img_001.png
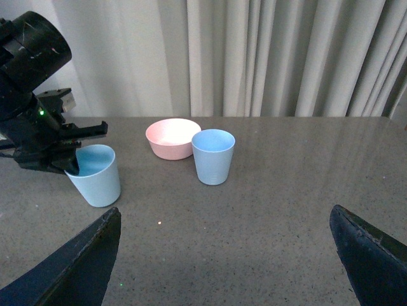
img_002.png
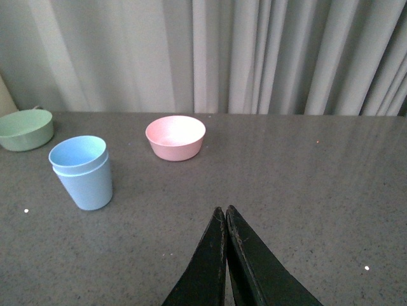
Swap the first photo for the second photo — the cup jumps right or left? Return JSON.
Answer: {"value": "left"}
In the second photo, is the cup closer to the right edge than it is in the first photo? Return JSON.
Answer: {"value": "no"}
